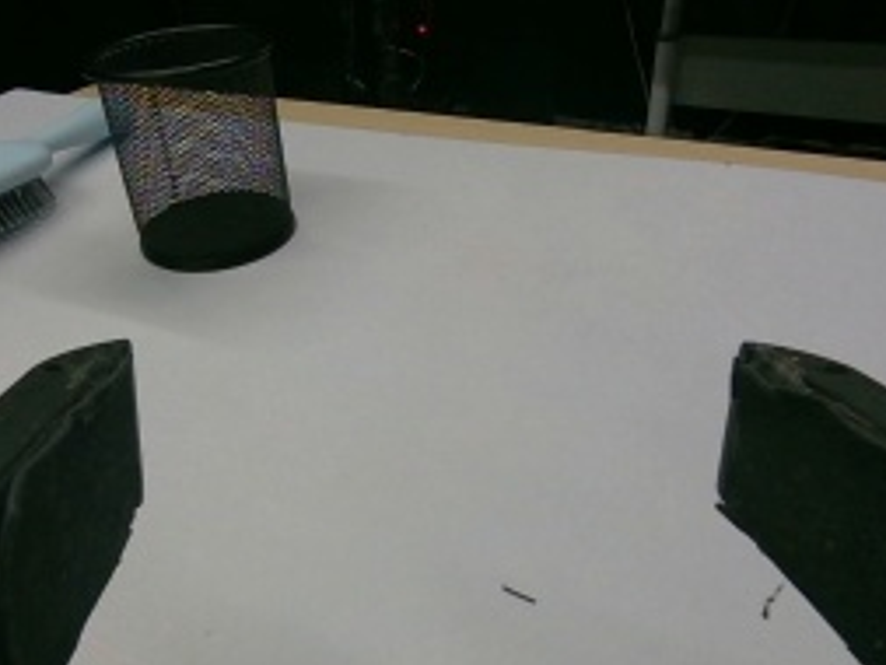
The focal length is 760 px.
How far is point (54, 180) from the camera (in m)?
0.500
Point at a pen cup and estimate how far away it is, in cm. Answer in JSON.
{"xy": [180, 78], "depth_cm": 32.3}
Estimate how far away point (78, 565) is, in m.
0.077
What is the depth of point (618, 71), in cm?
176.5
